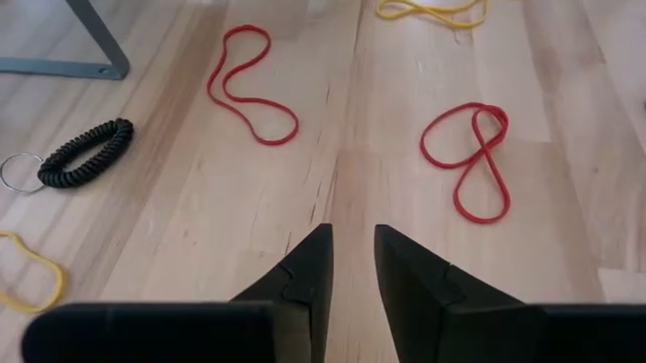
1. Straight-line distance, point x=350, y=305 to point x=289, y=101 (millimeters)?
roughly 144 millimeters
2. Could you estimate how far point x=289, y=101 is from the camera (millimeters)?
It's roughly 233 millimeters from the lens.
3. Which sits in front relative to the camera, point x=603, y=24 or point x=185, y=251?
Point x=185, y=251, I think.
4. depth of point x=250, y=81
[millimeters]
It's about 245 millimeters away.
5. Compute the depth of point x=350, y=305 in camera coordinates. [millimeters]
Somewhere near 161 millimeters.
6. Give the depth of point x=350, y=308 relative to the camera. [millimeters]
Roughly 160 millimeters.
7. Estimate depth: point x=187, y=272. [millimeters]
It's 174 millimeters away.
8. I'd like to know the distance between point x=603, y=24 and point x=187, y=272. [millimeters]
My estimate is 351 millimeters.
